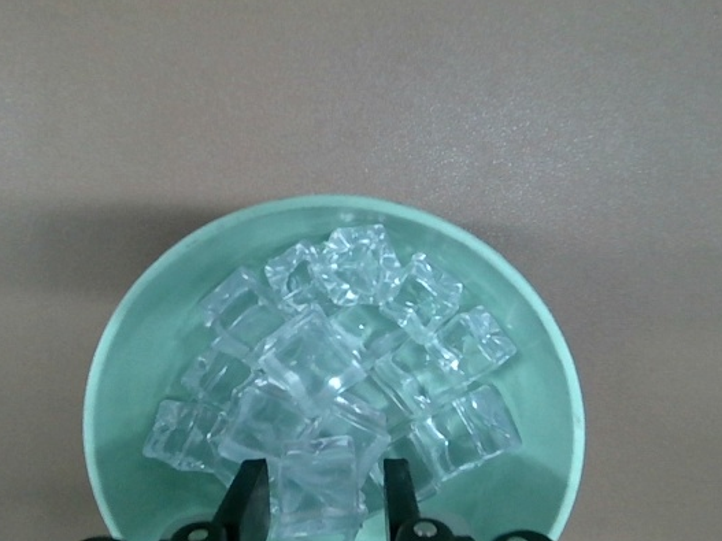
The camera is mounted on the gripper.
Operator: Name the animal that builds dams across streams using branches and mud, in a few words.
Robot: The beaver
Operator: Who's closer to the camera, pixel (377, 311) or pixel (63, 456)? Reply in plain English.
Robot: Pixel (377, 311), it seems.
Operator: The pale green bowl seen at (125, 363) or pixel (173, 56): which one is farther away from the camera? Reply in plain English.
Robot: Farther: pixel (173, 56)
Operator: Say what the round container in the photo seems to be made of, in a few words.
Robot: Probably plastic
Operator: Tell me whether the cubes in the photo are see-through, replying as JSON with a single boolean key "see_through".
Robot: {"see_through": true}
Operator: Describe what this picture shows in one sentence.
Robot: A pale green bowl holding a pile of clear, ice-like cubes sits on a plain brownish surface, with dark gripper fingers reaching in from the bottom edge.
